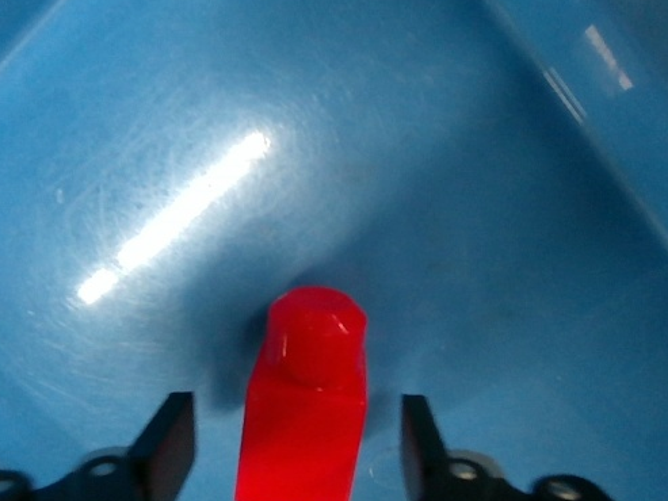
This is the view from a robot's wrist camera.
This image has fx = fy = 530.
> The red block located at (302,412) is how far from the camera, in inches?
Roughly 5.4 inches.
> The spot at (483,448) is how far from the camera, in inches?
Roughly 6.8 inches.
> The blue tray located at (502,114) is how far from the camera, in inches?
Roughly 5.7 inches.
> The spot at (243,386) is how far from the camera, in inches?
Roughly 6.7 inches.
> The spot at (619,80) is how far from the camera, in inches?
Roughly 5.0 inches.
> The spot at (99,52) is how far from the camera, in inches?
Roughly 5.7 inches.
